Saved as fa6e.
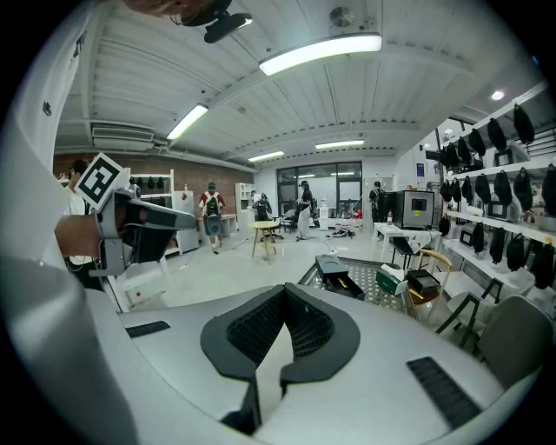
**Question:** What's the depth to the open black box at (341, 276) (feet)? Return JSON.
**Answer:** {"estimate_ft": 2.3}

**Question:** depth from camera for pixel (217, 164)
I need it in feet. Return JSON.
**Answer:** {"estimate_ft": 12.8}

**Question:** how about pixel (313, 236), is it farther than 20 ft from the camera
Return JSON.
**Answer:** {"estimate": false}

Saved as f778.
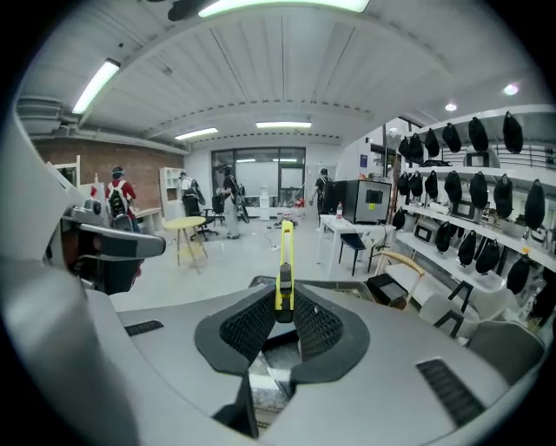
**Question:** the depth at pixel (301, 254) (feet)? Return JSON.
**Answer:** {"estimate_ft": 7.4}

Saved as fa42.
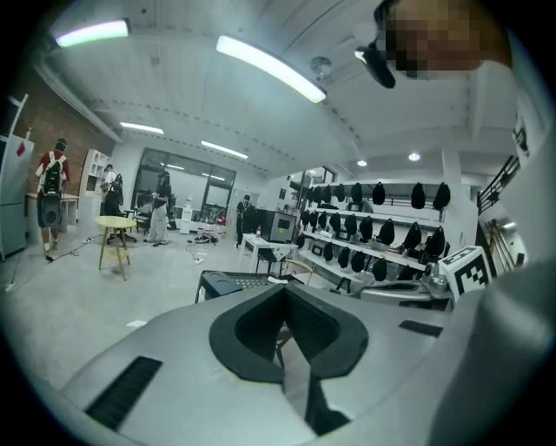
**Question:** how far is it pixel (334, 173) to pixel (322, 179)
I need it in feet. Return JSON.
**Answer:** {"estimate_ft": 4.4}

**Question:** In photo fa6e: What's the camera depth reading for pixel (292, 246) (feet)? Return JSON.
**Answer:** {"estimate_ft": 10.4}

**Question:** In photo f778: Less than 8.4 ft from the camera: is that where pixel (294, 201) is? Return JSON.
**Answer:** {"estimate": false}

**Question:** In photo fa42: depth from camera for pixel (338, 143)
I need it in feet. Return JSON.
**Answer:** {"estimate_ft": 7.4}

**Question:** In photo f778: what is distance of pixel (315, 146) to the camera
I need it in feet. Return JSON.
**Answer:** {"estimate_ft": 13.3}

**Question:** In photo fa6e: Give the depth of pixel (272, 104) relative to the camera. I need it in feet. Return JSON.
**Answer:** {"estimate_ft": 6.2}

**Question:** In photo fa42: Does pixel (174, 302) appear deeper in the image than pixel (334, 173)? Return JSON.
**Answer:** {"estimate": false}

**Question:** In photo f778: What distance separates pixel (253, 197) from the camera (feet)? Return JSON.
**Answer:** {"estimate_ft": 15.5}

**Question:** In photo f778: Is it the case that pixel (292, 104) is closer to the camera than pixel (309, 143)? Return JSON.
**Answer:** {"estimate": true}

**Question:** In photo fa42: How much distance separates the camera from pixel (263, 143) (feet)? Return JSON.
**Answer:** {"estimate_ft": 9.7}

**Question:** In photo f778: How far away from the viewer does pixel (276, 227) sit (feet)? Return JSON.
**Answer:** {"estimate_ft": 12.0}

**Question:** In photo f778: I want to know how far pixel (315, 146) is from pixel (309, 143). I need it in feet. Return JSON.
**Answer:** {"estimate_ft": 0.7}

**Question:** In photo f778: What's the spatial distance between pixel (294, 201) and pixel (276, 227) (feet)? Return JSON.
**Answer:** {"estimate_ft": 5.0}

